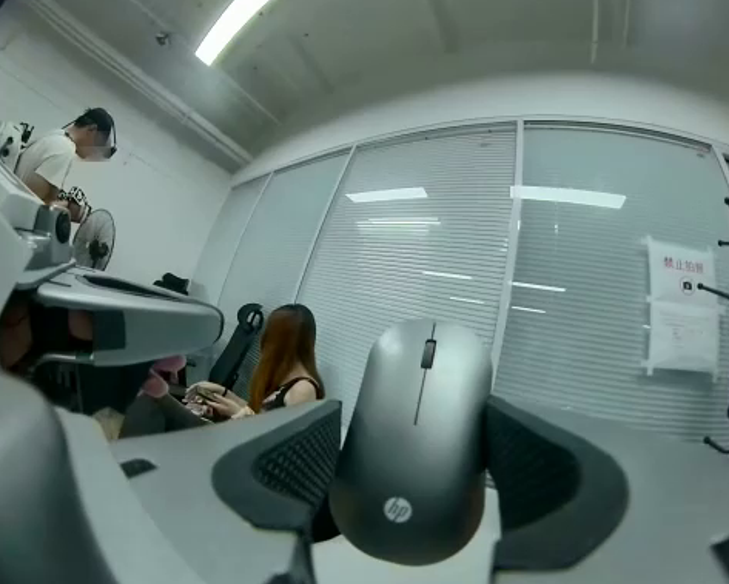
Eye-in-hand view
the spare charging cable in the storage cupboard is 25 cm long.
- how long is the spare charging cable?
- 25 cm
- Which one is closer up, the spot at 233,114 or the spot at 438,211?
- The spot at 438,211.
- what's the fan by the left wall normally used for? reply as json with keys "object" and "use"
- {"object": "fan", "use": "moving air to cool people or a room"}
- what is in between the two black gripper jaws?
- a grey hp computer mouse
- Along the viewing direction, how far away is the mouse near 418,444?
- About 0.074m.
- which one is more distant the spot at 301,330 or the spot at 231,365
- The spot at 231,365.
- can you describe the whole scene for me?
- a gripper is holding a grey computer mouse up close in a white room with glass partitions and blinds. a person with long reddish-brown hair sits in the background, and someone in a white top and dark cap stands on the left near some equipment. there are paper notices on the glass at the right.
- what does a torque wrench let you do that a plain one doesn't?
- it lets you tighten a bolt to a set amount of torque so you don't over- or under-tighten it.
